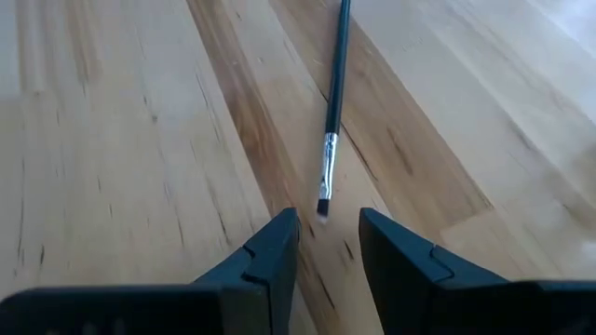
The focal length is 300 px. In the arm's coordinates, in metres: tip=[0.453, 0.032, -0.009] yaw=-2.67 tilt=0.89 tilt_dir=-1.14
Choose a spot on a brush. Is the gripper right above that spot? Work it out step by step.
Brush: pixel (332, 110)
Spot straight below the gripper: (332, 222)
Gap right in the picture ≈ 0.002 m
Gap up in the picture ≈ 0.053 m
Picture right, in the arm's axes = (cos(yaw), sin(yaw)) = (cos(-2.67), sin(-2.67)) = (-0.891, -0.454)
Picture up, in the arm's axes = (-sin(yaw), cos(yaw)) = (0.454, -0.891)
Move = gap right × picture right + gap up × picture up = 0.002 × (-0.891, -0.454) + 0.053 × (0.454, -0.891) = (0.022, -0.048) m
Target = tip + move = (0.453, 0.032) + (0.022, -0.048) = (0.475, -0.016) m
Length of the move = √(0.022² + (-0.048)²) = 0.053 m
Lined up (within 0.02 m)? 0.053 ≥ 0.02, so no
